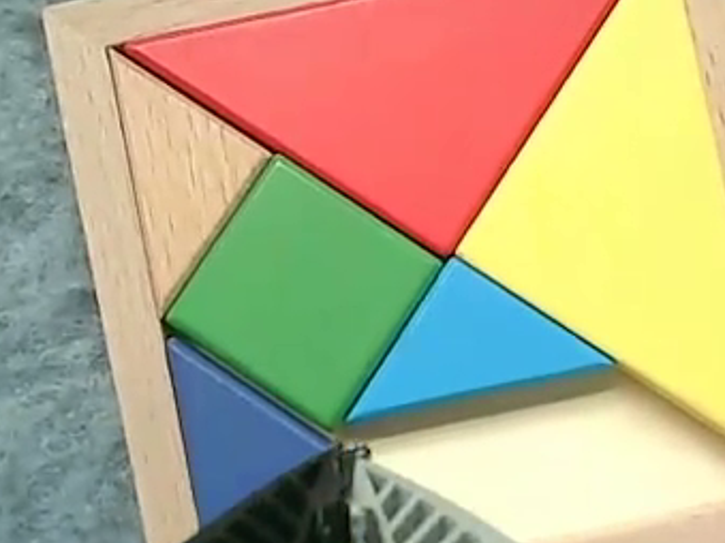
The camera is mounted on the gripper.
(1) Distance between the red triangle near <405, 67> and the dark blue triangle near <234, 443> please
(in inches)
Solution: approx. 2.9 inches
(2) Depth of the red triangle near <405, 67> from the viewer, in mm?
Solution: approx. 170 millimetres
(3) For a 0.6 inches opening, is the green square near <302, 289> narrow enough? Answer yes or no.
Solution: no
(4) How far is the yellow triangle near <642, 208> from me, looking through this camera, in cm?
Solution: approx. 16.8 centimetres
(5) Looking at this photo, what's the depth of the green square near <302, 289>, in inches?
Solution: approx. 6.6 inches
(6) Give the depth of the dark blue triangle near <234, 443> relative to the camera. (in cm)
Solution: approx. 16.7 centimetres
